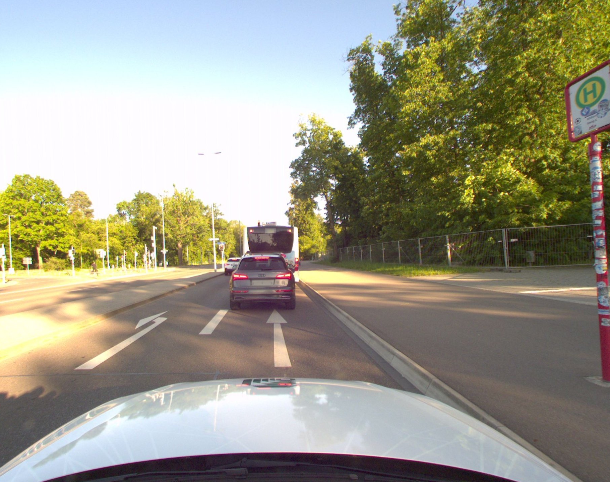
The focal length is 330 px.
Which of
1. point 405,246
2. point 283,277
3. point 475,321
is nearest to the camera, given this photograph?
point 475,321

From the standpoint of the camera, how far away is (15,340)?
5042 millimetres

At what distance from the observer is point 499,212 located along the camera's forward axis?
19.1 meters

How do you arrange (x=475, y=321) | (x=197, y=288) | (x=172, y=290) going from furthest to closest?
(x=197, y=288) > (x=172, y=290) > (x=475, y=321)

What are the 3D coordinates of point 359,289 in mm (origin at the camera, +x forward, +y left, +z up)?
(12330, -1935, -1775)

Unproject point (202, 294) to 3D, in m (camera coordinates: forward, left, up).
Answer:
(13.03, 4.28, -2.18)

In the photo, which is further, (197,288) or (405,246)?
(405,246)

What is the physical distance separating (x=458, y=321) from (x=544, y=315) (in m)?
1.57

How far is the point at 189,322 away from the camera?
7.24 m

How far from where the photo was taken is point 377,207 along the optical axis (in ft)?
108

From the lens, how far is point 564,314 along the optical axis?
260 inches

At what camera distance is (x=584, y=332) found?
5.33 meters

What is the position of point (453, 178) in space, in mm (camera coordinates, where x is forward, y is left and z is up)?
(22070, -9163, 3846)

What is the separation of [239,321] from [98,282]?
1975 cm

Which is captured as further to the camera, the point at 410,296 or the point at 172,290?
the point at 172,290

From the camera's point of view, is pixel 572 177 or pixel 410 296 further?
pixel 572 177

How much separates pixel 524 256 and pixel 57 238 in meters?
82.7

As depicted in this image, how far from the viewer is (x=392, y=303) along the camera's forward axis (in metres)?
8.73

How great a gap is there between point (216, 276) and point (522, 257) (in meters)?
19.9

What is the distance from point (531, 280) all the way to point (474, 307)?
20.5 feet

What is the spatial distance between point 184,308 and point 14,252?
79.3m

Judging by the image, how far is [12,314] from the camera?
8.26m

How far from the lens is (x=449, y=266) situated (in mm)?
19081
